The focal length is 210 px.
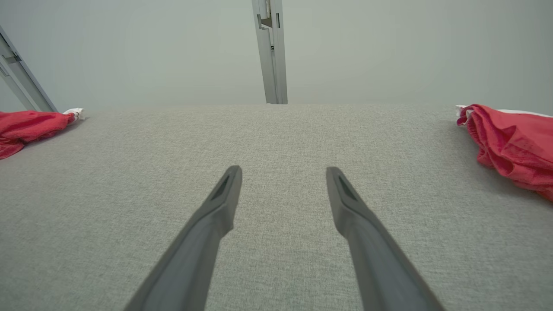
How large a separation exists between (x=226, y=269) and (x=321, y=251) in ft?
0.252

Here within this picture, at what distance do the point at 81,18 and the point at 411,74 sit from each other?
1050 millimetres

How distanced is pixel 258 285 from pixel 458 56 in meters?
0.734

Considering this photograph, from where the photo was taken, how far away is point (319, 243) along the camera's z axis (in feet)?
0.575

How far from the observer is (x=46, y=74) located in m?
0.814

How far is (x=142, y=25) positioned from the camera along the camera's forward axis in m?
0.646

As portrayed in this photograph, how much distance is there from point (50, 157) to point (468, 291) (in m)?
0.542

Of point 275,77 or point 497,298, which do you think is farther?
point 275,77

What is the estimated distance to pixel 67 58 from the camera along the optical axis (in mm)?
756

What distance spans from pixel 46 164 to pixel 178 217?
0.281m

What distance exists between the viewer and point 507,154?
0.183 metres

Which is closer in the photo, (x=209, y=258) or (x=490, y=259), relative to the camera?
(x=209, y=258)

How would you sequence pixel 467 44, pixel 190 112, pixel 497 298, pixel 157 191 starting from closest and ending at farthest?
pixel 497 298
pixel 157 191
pixel 190 112
pixel 467 44

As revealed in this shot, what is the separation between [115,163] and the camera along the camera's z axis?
0.292 m

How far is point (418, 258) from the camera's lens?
15.9 centimetres

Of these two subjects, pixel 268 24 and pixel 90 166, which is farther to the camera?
pixel 268 24

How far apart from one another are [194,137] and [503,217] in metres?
0.365

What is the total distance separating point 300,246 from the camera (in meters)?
0.175

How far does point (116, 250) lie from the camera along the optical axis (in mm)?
189

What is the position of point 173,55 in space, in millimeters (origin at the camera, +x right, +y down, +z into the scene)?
(-335, -323, 689)

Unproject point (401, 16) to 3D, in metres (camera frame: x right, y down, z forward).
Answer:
(0.318, -0.351, 0.527)

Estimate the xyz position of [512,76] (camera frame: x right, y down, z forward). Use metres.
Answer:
(0.648, -0.216, 0.551)

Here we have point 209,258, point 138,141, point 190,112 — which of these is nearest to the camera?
point 209,258
